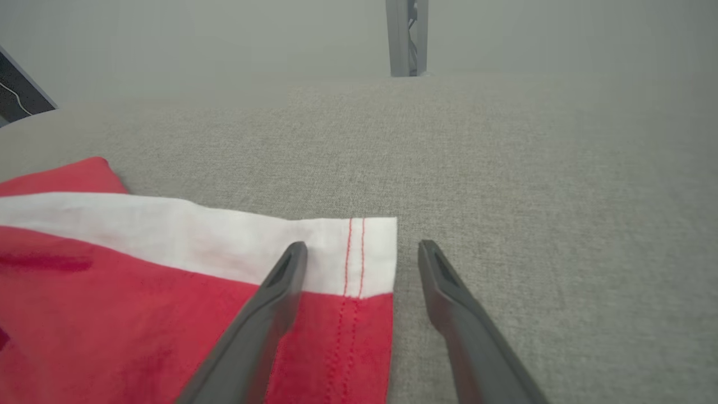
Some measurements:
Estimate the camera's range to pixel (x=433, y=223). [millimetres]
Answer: Depth: 127 mm.
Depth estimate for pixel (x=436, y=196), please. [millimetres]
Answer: 138 mm, roughly.
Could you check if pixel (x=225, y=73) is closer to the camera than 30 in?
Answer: Yep.
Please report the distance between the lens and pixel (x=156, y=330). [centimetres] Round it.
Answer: The depth is 10 cm.
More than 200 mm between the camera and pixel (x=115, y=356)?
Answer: Nope.
